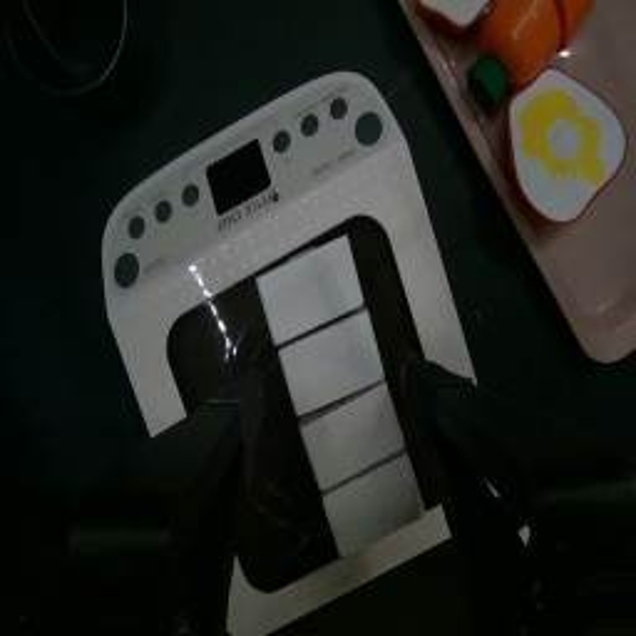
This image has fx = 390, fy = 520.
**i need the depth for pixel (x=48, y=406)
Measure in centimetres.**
21 cm

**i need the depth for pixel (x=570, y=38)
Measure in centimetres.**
18 cm

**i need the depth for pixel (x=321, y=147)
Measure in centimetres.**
18 cm

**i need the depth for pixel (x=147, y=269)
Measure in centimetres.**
18 cm

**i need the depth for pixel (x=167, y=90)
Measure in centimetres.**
20 cm

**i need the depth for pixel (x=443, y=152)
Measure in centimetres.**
20 cm

